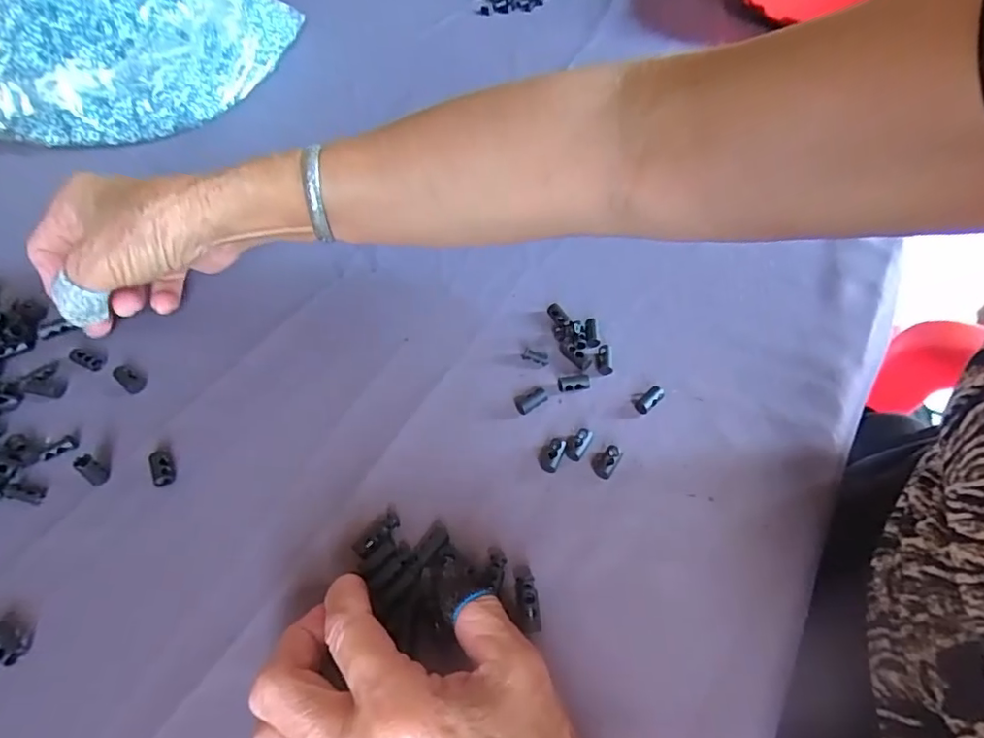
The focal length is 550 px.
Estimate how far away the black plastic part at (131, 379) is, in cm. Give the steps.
Endpoints: (116, 367), (141, 391)
Physical span ~ 2.1 cm
Span in pixels = sqrt((141 - 116)**2 + (391 - 367)**2) = 35 px
Distance from the camera = focal length * physical span / span in pixels = 550 * 2.1 / 35 = 33.0 cm
